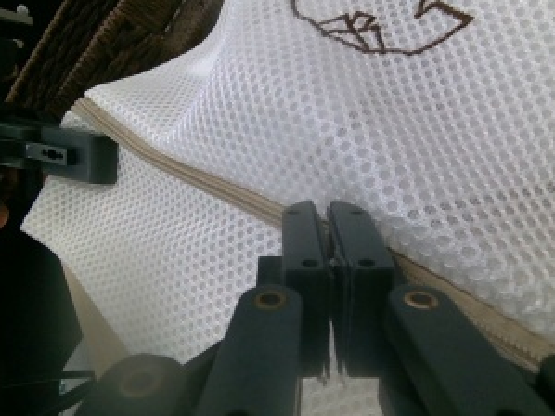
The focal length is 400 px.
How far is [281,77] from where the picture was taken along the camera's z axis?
0.150 metres

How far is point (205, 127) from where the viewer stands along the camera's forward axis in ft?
0.531

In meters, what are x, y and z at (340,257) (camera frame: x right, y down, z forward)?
(0.013, 0.010, 0.081)

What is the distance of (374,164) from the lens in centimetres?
10.5

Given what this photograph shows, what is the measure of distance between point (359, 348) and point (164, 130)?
0.132 metres

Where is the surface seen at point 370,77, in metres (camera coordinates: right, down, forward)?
(0.033, -0.046, 0.141)

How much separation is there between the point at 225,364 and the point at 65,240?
0.528 ft

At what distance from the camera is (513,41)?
0.332 feet

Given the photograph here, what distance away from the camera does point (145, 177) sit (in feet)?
0.574

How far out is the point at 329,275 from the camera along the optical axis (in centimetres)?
7.7

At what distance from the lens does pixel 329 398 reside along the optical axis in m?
0.101

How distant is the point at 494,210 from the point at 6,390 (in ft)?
1.754

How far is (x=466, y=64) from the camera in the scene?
109mm

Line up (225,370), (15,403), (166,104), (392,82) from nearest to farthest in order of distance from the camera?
(225,370)
(392,82)
(166,104)
(15,403)

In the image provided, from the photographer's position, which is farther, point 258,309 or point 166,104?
point 166,104

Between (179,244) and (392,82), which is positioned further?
(179,244)

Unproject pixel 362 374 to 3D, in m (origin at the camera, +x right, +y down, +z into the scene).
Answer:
(0.017, 0.032, 0.077)

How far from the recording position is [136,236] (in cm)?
17.0

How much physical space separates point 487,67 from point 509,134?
2.0 centimetres

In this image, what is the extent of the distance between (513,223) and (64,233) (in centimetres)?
18.2

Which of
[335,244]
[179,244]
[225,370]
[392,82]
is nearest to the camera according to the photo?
[225,370]

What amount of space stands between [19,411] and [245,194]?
465 millimetres

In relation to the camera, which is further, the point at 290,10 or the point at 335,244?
the point at 290,10
